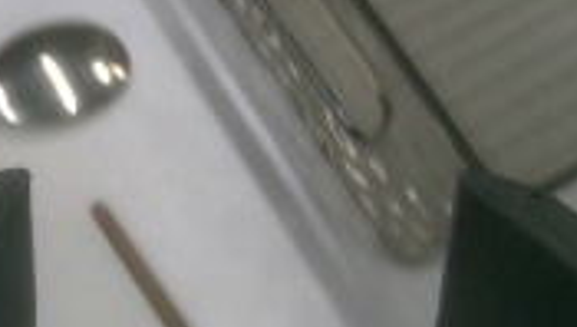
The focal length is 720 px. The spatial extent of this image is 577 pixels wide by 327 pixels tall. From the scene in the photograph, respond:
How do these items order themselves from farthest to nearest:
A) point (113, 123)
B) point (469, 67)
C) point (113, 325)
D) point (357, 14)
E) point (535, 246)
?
point (469, 67), point (113, 123), point (113, 325), point (357, 14), point (535, 246)

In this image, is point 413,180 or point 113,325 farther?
point 113,325

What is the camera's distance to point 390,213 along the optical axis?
8.30 inches

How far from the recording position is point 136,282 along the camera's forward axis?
8.44 inches

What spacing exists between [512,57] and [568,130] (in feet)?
0.10

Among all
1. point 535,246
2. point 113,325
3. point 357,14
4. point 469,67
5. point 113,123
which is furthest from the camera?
point 469,67

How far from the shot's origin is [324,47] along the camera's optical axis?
0.20m

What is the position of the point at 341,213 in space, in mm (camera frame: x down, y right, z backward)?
(16, 16, -232)

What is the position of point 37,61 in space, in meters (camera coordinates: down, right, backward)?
(-0.035, -0.085, -0.234)

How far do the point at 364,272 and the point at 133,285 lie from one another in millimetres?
71

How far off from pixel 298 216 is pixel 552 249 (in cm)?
14.8

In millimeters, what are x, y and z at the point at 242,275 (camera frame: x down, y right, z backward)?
(34, -15, -221)

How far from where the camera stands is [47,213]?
0.717 feet

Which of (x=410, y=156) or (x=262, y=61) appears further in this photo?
(x=262, y=61)

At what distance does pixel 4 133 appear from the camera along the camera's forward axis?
0.737ft

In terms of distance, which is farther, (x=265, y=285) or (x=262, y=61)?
(x=262, y=61)

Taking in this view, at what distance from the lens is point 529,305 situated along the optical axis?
8.7cm

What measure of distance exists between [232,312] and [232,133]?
0.190 feet

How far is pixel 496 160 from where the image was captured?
0.24m

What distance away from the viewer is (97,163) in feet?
0.74

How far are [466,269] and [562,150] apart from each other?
0.534 feet

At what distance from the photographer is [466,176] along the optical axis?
3.97 inches
